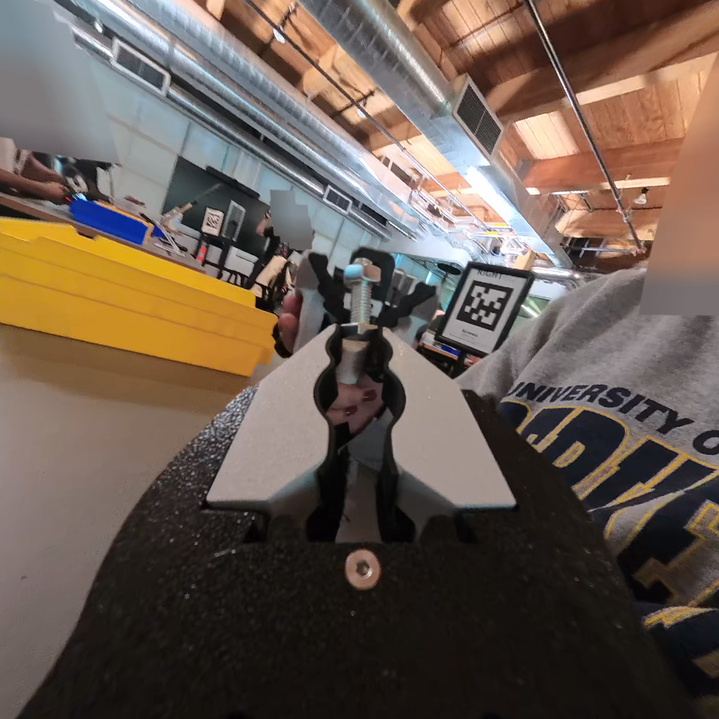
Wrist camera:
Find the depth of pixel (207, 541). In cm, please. around 5.7 centimetres
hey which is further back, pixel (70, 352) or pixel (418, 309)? pixel (70, 352)
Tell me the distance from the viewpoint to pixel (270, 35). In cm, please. around 374.3 centimetres
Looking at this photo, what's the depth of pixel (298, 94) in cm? around 400.1 centimetres
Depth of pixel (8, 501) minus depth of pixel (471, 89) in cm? around -243.2 centimetres
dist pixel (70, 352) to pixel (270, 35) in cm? around 534.1 centimetres
